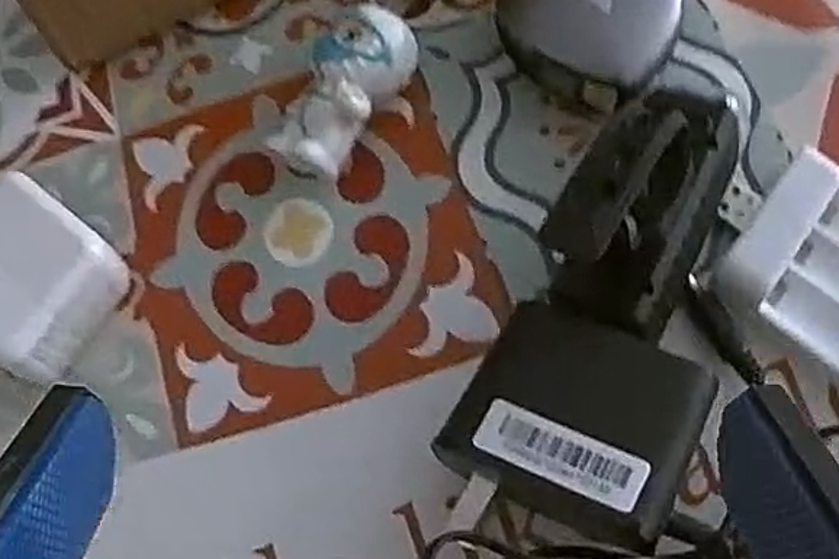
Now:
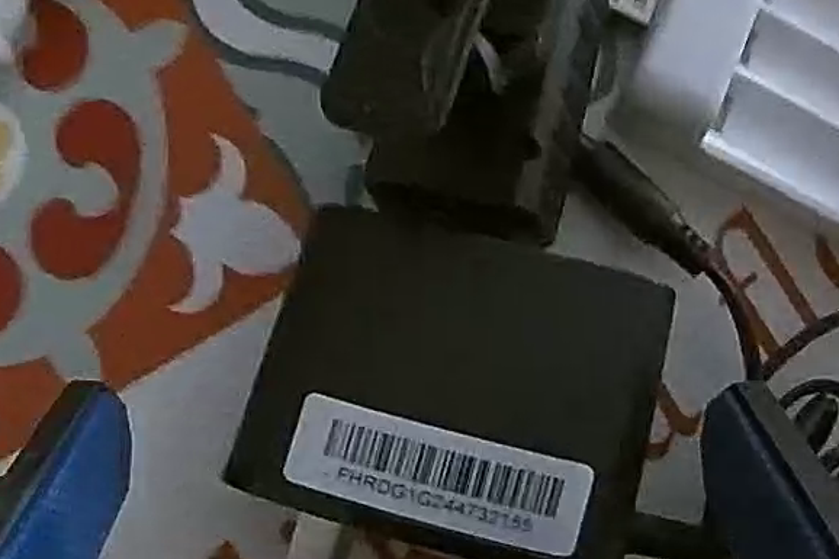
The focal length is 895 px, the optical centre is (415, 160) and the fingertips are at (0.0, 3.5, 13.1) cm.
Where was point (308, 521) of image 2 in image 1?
[475, 485]
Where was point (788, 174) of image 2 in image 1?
[815, 339]
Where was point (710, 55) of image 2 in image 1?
[771, 256]
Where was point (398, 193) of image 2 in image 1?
[566, 300]
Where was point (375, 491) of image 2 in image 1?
[524, 458]
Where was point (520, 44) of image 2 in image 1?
[650, 224]
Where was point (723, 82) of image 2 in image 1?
[777, 273]
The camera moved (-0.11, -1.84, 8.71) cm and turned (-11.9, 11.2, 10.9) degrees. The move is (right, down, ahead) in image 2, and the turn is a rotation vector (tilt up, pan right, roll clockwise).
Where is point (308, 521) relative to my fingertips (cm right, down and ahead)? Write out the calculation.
Same point in image 1: (475, 485)
Lens distortion: significant, but it mostly cancels in the depth
With the camera's turn undone = (475, 485) rotated by (11.9, -11.2, -10.9) degrees = (342, 287)
Shift in y = 287 - 521 = -234 px
Pixels from centre = 287 - 160 = 127 px
Depth = (focal length * move down - pixels from centre * move ahead) / shift = (895 * (-1.84) - 127 * 8.71) / (-234) = (-1646.8 - 1106.17) / (-234) = -2752.97 / (-234) = 11.8 cm
Right of the camera: about -1.5 cm
Down from the camera: about 5.1 cm
From the fingertips = (right, down, depth) - fingertips = (-1.5, 5.1, 11.8) - (0.0, 3.5, 13.1) = (-1.5, 1.6, -1.3) cm
Between the fingers? maybe
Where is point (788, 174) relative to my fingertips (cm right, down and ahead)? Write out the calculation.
Same point in image 1: (815, 339)
Lens distortion: too large to triangulate
Depth by eye: about 14.2 cm
Right of the camera: about 6.3 cm
Down from the camera: about 0.2 cm
From the fingertips = (right, down, depth) - fingertips = (6.3, 0.2, 14.2) - (0.0, 3.5, 13.1) = (6.3, -3.3, 1.1) cm
Between the fingers? no
